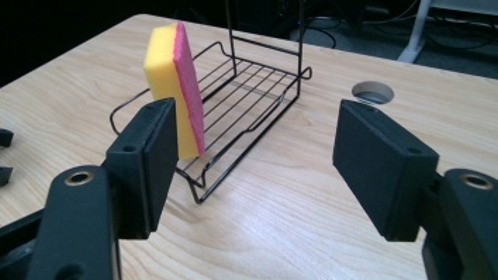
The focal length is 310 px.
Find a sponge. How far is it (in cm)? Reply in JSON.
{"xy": [170, 75], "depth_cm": 23.2}
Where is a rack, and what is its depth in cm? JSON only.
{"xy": [249, 89], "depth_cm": 43.1}
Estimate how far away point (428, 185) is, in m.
0.071
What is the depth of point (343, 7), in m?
1.658
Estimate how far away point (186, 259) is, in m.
0.257
